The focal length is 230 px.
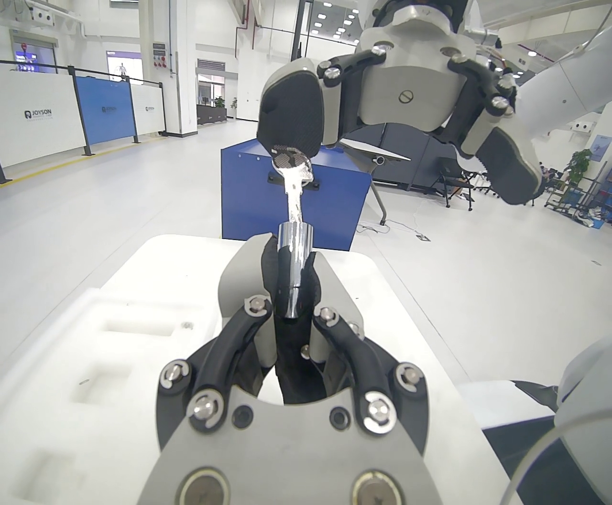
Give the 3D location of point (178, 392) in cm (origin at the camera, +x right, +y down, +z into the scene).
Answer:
(-3.3, 3.9, 6.5)

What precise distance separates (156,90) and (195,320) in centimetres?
636.7

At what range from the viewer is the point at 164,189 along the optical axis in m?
2.548

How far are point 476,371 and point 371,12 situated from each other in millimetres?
1516

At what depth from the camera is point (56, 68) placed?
8.540ft

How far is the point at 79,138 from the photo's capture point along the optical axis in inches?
122.91

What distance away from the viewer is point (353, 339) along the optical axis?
80 millimetres

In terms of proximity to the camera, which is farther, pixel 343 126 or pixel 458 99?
pixel 343 126

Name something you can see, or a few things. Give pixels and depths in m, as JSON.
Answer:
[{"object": "lock cylinder", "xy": [294, 258], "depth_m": 0.114}]

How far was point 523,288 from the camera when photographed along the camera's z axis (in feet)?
6.191

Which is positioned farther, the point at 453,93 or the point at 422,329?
the point at 422,329

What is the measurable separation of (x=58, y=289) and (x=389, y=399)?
1663mm

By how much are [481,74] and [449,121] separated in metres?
0.027

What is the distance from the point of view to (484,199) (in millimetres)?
4733

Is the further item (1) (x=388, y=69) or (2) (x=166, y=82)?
(2) (x=166, y=82)

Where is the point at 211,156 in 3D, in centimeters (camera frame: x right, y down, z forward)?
(-153.0, -190.1, 427.1)

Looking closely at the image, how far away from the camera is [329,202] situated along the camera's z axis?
25.01 inches

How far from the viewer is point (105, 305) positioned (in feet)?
1.096
